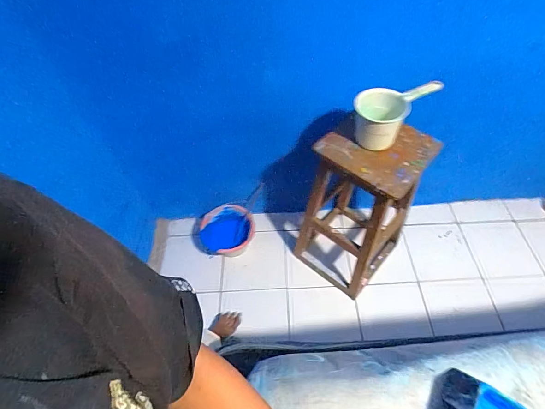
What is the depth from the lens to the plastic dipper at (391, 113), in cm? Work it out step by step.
Opposite edges: (354, 98), (443, 87)
Actual size across the view ≈ 26.4 cm
Size in the image = √((443 - 354)² + (98 - 87)²) = 90 px
Focal length ≈ 310 px
Depth = focal length × actual size / size in the image = 310 × 26.4 / 90 = 90.9 cm
